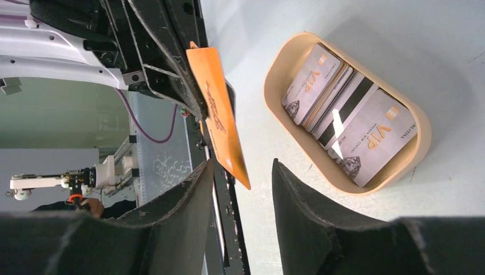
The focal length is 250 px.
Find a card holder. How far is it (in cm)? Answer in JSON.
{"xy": [293, 52], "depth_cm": 30.8}
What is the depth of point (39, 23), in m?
0.282
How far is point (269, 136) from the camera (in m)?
0.375
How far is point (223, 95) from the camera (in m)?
0.138
